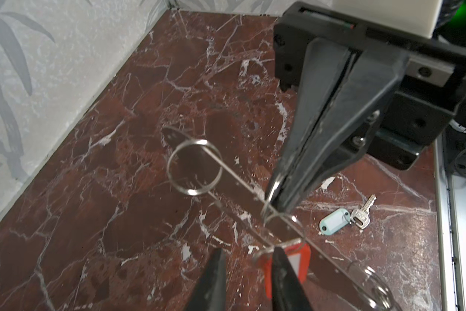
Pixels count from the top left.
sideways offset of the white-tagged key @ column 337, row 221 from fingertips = right by 13.4 centimetres
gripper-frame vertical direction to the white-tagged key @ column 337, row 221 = down
